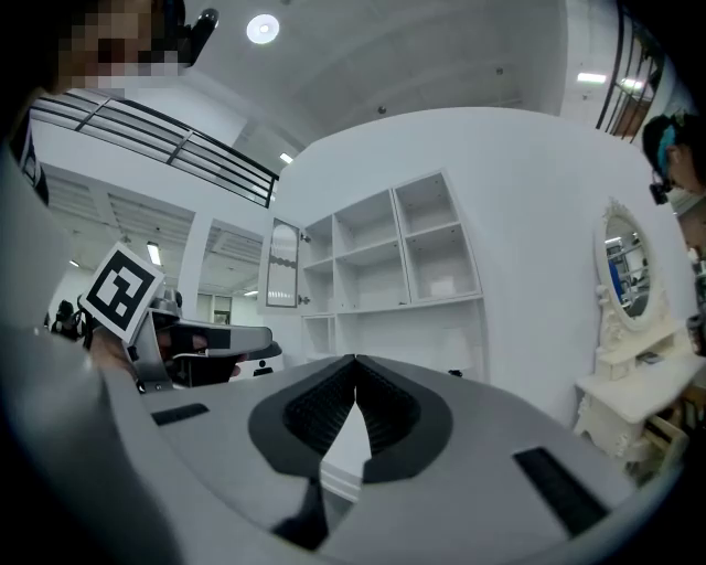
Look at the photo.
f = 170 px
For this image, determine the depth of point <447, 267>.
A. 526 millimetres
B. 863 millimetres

B

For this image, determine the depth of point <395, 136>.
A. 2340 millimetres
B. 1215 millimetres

B

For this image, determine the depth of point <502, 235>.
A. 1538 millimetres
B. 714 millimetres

B

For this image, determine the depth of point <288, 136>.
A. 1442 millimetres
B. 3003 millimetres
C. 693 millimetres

B

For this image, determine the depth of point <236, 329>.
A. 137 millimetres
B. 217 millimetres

A

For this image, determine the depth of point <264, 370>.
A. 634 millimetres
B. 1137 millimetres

B

